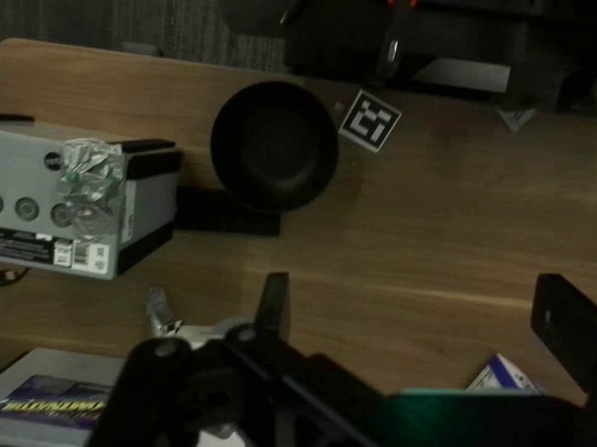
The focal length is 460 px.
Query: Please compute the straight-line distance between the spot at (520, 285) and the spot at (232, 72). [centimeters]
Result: 53.9 centimeters.
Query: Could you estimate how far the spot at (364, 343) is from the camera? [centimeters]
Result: 72.8 centimeters.
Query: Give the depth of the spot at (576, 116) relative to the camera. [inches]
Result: 25.0 inches.
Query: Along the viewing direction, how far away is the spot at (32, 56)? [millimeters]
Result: 675 millimeters.
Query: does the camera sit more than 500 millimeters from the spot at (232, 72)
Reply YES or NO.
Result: YES.
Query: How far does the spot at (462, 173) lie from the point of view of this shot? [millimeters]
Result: 662 millimeters.
